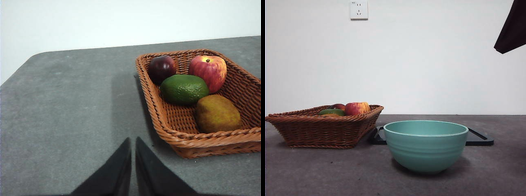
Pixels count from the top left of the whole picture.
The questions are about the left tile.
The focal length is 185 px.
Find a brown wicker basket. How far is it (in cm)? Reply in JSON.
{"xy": [179, 137], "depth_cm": 20.8}
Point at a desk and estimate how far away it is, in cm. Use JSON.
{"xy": [65, 114], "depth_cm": 35.5}
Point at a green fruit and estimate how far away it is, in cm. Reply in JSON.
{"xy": [184, 89], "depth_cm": 31.5}
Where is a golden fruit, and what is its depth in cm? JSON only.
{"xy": [218, 113], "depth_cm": 25.5}
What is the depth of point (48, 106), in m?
0.379
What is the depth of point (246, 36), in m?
0.750
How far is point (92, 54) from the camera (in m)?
0.644
